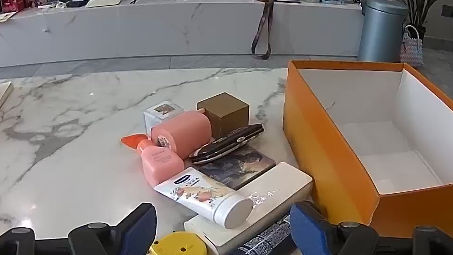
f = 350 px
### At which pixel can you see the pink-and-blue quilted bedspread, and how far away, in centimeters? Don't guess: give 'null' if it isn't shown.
null

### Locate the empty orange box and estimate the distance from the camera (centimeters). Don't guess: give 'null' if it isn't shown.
(x=333, y=141), 36.7 cm

